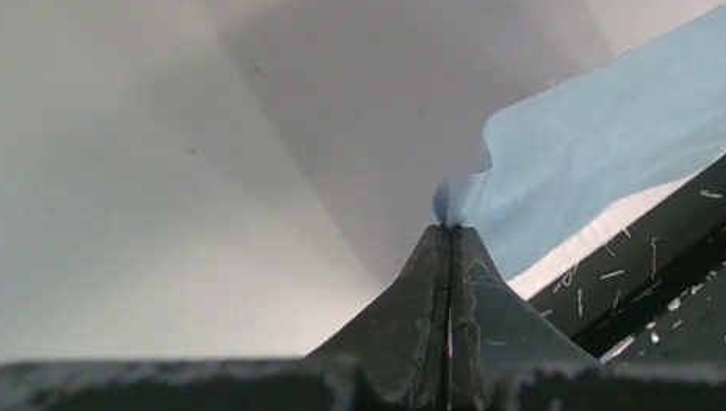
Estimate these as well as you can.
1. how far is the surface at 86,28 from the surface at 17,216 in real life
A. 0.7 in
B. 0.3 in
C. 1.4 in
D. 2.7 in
D. 2.7 in
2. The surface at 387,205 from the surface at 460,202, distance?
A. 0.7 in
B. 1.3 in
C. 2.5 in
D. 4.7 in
D. 4.7 in
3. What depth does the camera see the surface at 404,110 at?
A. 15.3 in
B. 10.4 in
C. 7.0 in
B. 10.4 in
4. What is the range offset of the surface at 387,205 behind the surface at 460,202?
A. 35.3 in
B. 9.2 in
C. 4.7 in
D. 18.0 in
C. 4.7 in
